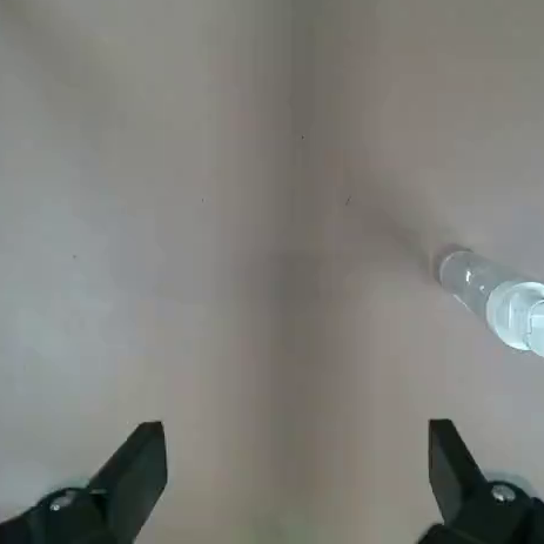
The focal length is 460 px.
fingertips to the white cap: 10.7 inches
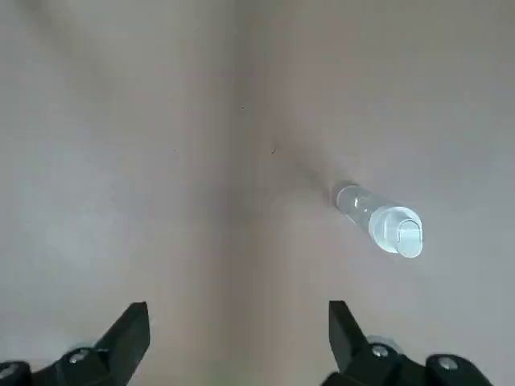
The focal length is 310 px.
fingertips to the white cap: 10.7 inches
